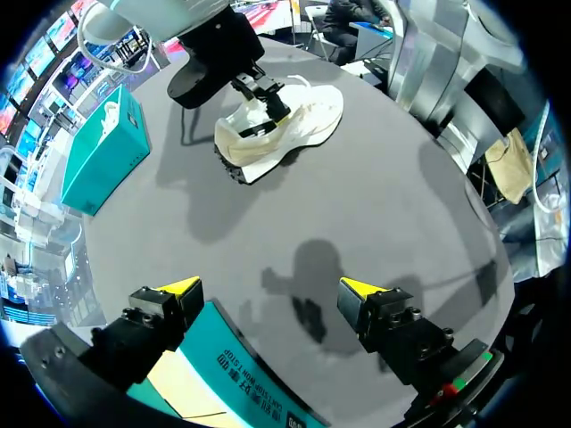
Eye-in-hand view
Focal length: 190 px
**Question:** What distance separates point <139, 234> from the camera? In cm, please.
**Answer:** 33.5 cm

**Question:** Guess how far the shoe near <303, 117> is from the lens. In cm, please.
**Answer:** 29.5 cm

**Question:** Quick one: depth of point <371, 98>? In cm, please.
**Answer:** 38.0 cm

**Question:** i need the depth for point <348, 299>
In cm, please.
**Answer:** 9.1 cm

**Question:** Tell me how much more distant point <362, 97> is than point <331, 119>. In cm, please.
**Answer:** 6.4 cm

